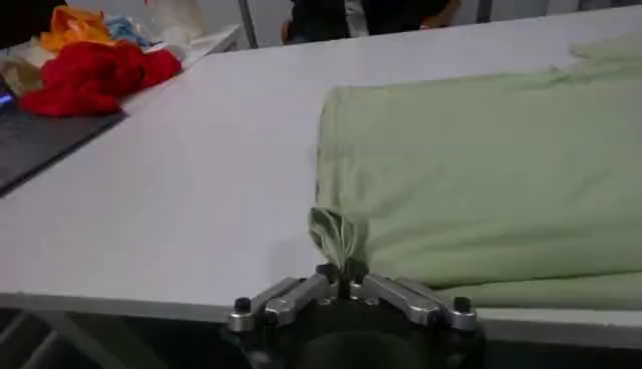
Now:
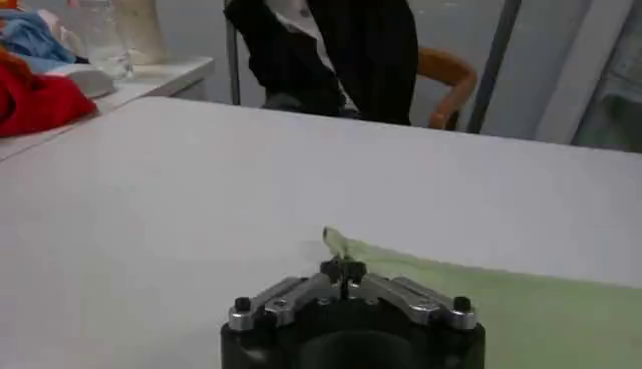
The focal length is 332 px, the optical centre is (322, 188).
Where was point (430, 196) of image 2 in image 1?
[390, 74]
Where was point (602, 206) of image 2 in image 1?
[487, 60]
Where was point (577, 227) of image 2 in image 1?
[467, 71]
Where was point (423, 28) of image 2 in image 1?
out of view
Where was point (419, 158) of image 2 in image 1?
[387, 60]
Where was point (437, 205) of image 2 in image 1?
[393, 77]
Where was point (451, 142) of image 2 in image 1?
[408, 49]
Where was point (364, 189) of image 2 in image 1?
[354, 78]
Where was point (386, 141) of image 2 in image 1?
[368, 57]
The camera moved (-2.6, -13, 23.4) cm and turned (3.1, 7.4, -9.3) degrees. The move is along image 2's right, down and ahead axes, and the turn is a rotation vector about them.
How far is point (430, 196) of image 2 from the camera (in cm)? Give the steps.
Same point in image 1: (390, 74)
Lens distortion: small
With the camera's turn undone = (390, 74) rotated by (-3.1, -7.4, 9.3) degrees = (361, 104)
Shift in y = 104 − 196 = -92 px
Pixels from centre = 104 − 188 = -84 px
Depth = (focal length × move down − pixels from centre × move ahead) ÷ shift = (332 × (-13) − (-84) × 23.4) ÷ (-92) = (-4316 − (-1965.6)) ÷ (-92) = -2350.4 ÷ (-92) = 25.5 cm
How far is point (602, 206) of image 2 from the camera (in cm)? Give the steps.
Same point in image 1: (487, 60)
Lens distortion: small
With the camera's turn undone = (487, 60) rotated by (-3.1, -7.4, 9.3) degrees = (450, 109)
Shift in x = 450 − 602 = -152 px
Pixels from centre = 450 − 322 = 128 px
Depth = (focal length × move right − pixels from centre × move ahead) ÷ shift = (332 × (-2.6) − 128 × 23.4) ÷ (-152) = (-863.2 − 2995.2) ÷ (-152) = -3858.4 ÷ (-152) = 25.4 cm
